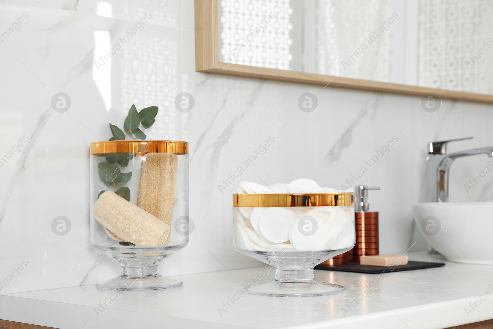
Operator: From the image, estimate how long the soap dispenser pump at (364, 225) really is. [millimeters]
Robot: Lengthwise, the soap dispenser pump at (364, 225) comes in at around 139 mm.
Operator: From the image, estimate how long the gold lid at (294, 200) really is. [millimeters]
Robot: Lengthwise, the gold lid at (294, 200) comes in at around 187 mm.
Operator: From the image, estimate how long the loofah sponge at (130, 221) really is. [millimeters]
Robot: Lengthwise, the loofah sponge at (130, 221) comes in at around 133 mm.
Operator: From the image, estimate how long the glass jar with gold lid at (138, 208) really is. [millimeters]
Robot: Lengthwise, the glass jar with gold lid at (138, 208) comes in at around 243 mm.
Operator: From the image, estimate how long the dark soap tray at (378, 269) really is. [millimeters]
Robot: Lengthwise, the dark soap tray at (378, 269) comes in at around 240 mm.
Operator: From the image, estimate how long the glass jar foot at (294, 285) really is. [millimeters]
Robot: Lengthwise, the glass jar foot at (294, 285) comes in at around 156 mm.
